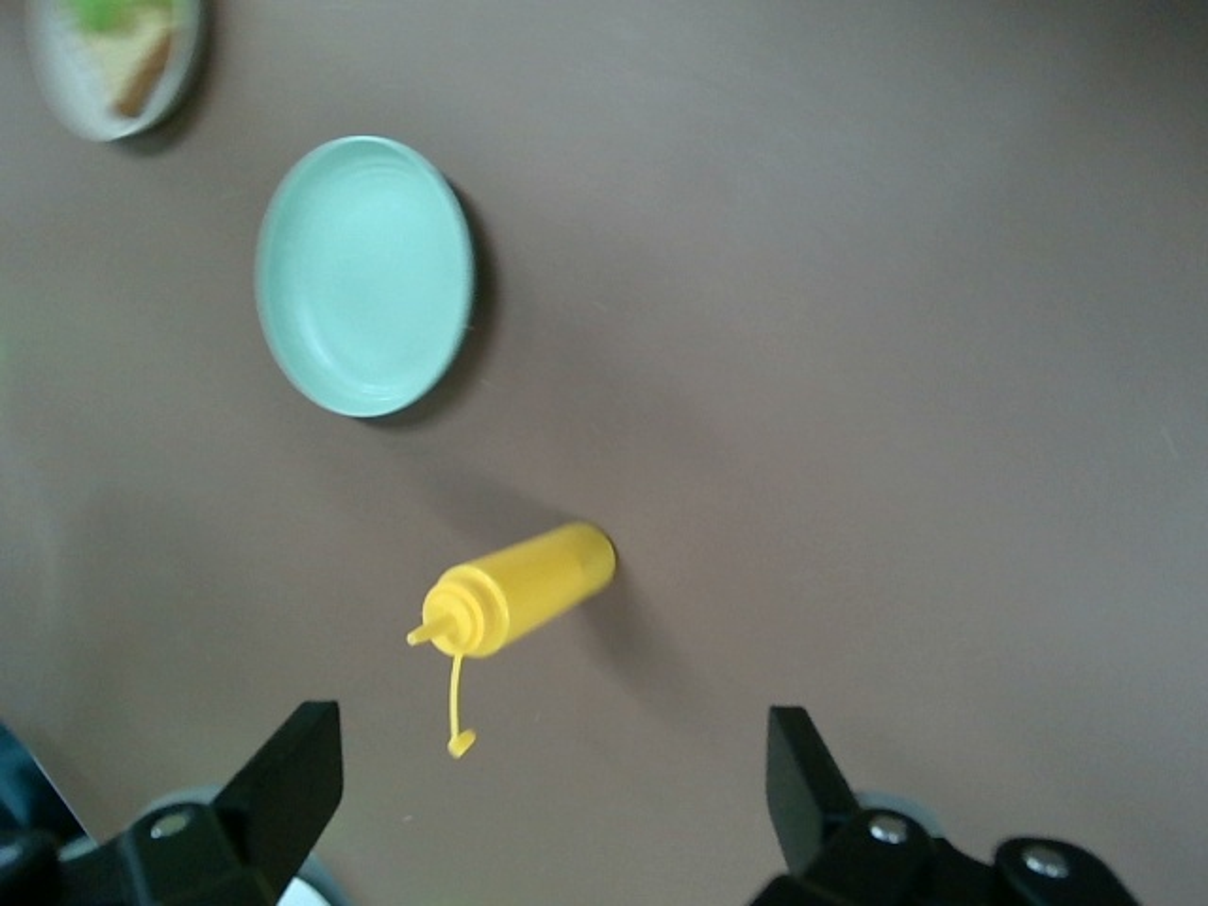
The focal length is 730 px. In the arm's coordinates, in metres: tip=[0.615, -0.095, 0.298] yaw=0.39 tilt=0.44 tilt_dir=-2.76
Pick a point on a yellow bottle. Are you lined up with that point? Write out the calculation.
Yellow bottle: pixel (520, 591)
Going straight down, the gripper lands at: (798, 502)
Error right in the picture ≈ -0.123 m
Error up in the picture ≈ -0.035 m
Picture right, in the arm's axes = (cos(yaw), sin(yaw)) = (cos(0.39), sin(0.39)) = (0.925, 0.380)
Picture up, in the arm's axes = (-sin(yaw), cos(yaw)) = (-0.380, 0.925)
Move = error right · picture right + error up · picture up = -0.123 · (0.925, 0.380) + (-0.035) · (-0.380, 0.925) = (-0.100, -0.079) m
Target = tip + move = (0.615, -0.095) + (-0.100, -0.079) = (0.515, -0.174) m
Distance to move = √((-0.100)² + (-0.079)²) = 0.127 m
Lined up (within 0.02 m)? 0.127 ≥ 0.02, so no
